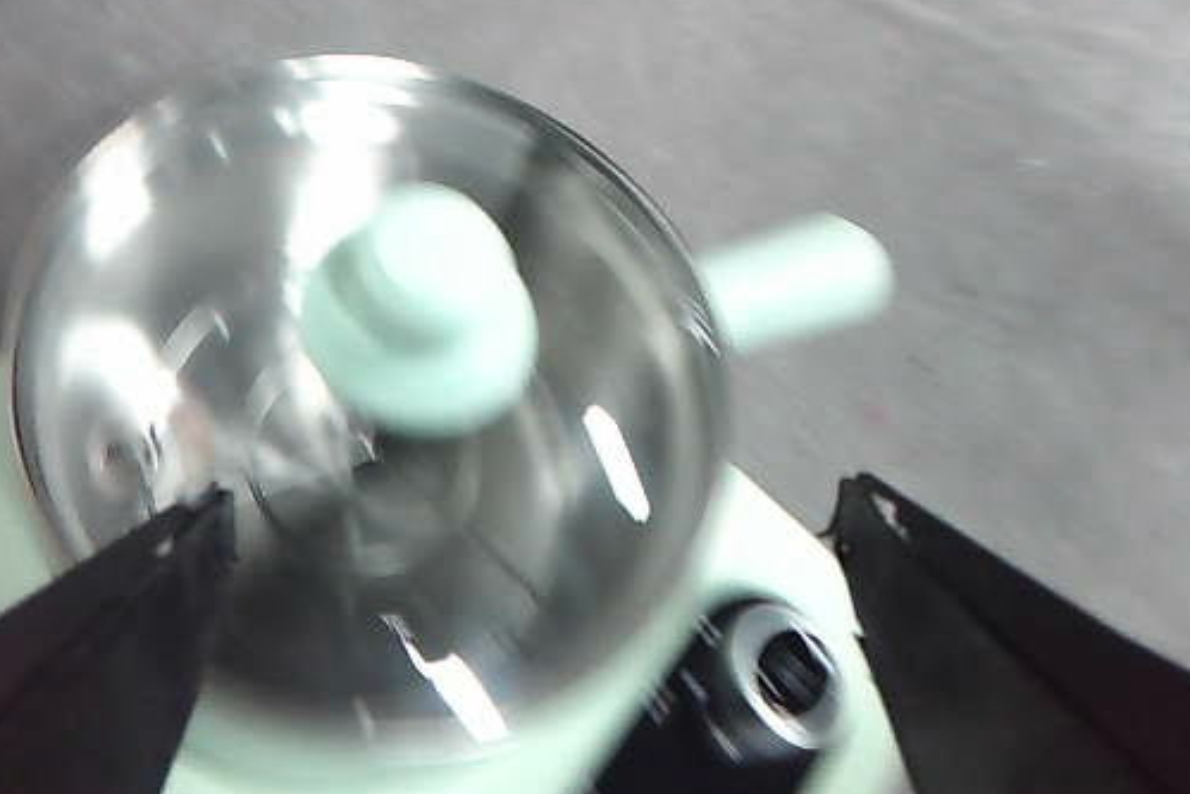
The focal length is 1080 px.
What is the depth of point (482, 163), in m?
0.286
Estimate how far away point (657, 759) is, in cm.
28.8
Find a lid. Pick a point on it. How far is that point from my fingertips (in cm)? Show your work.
Where the fingertips would meet: at (546, 513), depth ≈ 12.3 cm
Lid: at (146, 358), depth ≈ 23.5 cm
Forward = object depth - fingertip depth = 23.5 - 12.3 = 11.2 cm
Right of the fingertips ≈ -8.6 cm
Down from the fingertips ≈ -0.7 cm
Total distance = √(forward² + right² + down²) = √(11.2² + (-8.6)² + (-0.7)²) = 14.1 cm
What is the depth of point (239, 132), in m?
0.264
